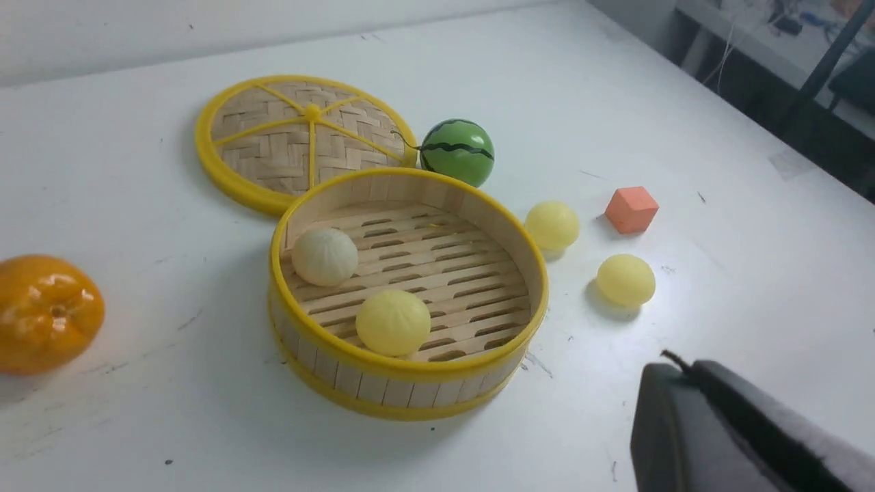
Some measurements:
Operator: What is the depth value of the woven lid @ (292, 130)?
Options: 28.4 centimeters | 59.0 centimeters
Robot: 59.0 centimeters
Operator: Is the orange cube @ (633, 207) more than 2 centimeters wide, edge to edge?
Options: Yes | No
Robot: Yes
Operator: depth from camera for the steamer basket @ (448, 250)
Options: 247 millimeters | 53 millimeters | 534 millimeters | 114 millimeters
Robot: 534 millimeters
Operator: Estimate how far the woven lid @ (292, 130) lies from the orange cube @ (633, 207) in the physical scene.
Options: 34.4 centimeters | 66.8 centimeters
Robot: 34.4 centimeters
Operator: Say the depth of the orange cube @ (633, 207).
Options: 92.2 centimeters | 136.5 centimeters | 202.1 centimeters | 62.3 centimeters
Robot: 62.3 centimeters
